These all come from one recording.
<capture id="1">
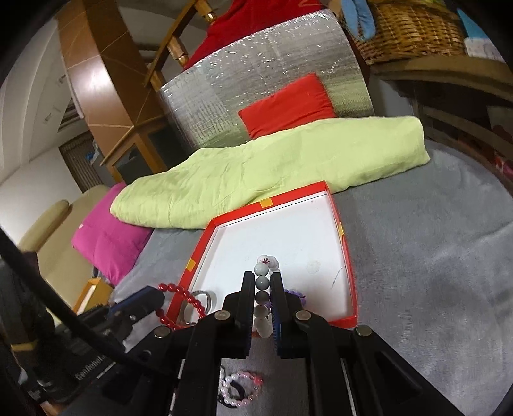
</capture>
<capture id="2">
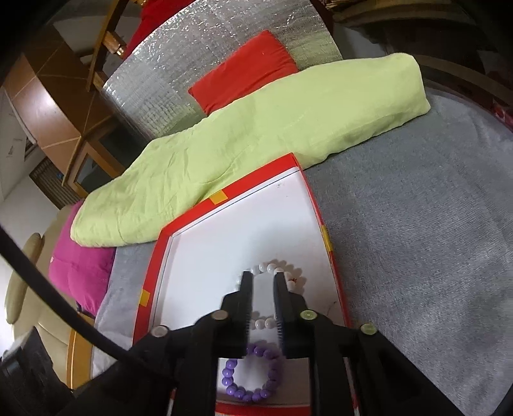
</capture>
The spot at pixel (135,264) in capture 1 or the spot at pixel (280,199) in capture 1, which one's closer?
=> The spot at pixel (280,199) in capture 1 is closer to the camera.
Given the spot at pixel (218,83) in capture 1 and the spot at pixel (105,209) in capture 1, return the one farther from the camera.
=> The spot at pixel (218,83) in capture 1 is the more distant one.
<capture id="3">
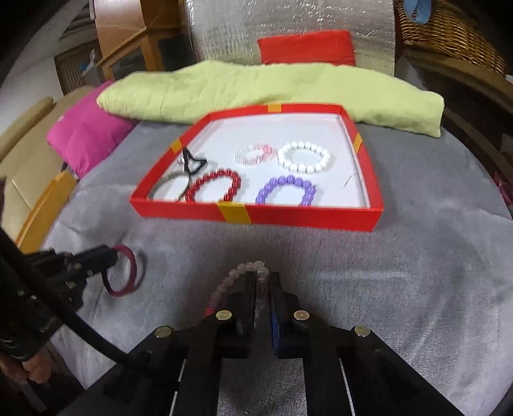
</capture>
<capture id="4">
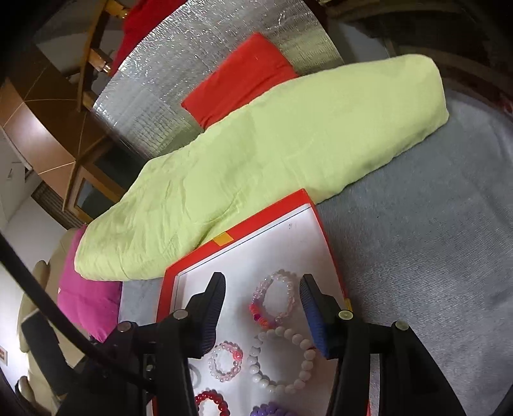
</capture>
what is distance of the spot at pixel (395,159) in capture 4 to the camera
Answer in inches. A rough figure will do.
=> Its depth is about 8 inches.
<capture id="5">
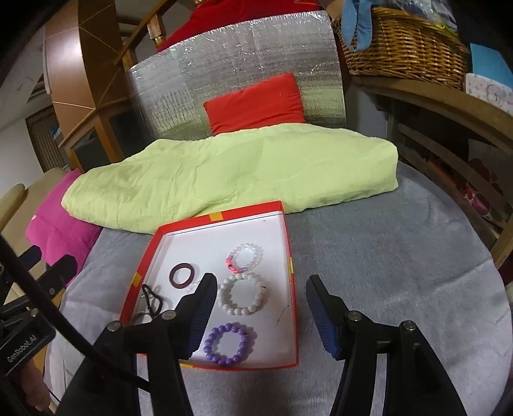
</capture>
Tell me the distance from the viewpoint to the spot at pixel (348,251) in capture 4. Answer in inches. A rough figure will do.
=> Its depth is about 7 inches.
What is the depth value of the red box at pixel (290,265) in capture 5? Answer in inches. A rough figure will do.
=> Looks like 10 inches.
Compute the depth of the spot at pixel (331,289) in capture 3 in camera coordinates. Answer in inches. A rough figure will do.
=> I'd estimate 5 inches.
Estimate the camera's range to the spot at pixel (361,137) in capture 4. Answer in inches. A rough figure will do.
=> It's 7 inches away.
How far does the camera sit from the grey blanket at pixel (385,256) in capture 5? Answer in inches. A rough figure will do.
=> Its depth is about 10 inches.
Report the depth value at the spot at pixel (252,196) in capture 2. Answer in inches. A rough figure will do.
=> Somewhere near 11 inches.
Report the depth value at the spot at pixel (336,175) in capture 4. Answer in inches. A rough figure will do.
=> Estimated at 8 inches.
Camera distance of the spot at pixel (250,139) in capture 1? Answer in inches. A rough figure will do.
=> That's 37 inches.
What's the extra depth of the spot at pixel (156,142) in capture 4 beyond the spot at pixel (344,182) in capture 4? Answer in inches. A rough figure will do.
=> By about 23 inches.
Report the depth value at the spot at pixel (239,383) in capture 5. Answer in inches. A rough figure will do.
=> Roughly 7 inches.
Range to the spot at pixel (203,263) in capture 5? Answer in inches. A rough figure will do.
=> Roughly 12 inches from the viewpoint.
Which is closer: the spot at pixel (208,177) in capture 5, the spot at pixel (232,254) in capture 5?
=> Closer: the spot at pixel (232,254) in capture 5
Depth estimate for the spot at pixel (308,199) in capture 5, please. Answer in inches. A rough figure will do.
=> Approximately 13 inches.
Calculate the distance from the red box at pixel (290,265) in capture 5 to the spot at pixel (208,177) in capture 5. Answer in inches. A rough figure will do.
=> It comes to 10 inches.
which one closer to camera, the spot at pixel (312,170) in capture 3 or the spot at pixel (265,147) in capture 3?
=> The nearer one is the spot at pixel (312,170) in capture 3.
